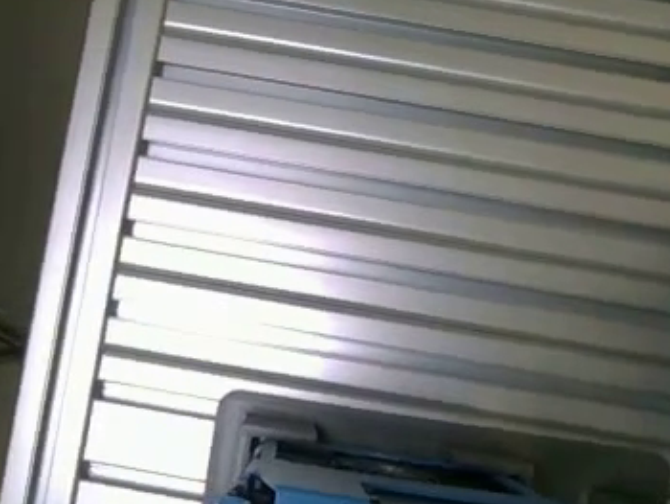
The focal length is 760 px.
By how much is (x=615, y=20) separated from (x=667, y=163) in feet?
0.246

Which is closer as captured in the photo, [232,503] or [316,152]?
[232,503]

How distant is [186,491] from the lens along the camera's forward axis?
0.351m

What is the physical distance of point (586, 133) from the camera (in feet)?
1.237

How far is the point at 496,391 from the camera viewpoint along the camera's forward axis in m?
0.361

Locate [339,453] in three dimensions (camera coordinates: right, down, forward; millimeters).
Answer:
(2, 85, 316)

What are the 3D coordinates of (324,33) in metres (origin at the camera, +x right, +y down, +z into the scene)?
(-0.006, -0.107, 0.380)

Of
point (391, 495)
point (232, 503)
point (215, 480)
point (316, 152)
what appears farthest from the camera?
point (316, 152)

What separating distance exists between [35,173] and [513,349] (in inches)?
39.40

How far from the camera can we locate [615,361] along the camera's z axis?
1.197 feet

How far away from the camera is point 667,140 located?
378 mm

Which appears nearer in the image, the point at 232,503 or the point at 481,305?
the point at 232,503

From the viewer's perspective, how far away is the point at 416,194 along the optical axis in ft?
1.218

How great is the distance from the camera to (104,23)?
0.375 meters

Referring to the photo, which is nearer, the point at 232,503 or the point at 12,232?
the point at 232,503

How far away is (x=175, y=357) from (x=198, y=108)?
123mm

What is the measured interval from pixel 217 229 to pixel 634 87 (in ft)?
0.704

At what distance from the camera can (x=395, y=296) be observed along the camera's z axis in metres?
0.365

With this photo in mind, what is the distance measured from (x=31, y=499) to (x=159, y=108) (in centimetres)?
20.2

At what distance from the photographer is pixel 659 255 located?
14.61 inches

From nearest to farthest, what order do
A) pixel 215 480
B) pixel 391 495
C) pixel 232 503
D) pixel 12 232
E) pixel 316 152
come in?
pixel 232 503, pixel 391 495, pixel 215 480, pixel 316 152, pixel 12 232

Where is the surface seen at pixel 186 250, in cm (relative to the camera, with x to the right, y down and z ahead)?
(-7.3, -0.1, 36.5)

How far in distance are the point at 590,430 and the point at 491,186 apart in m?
0.125
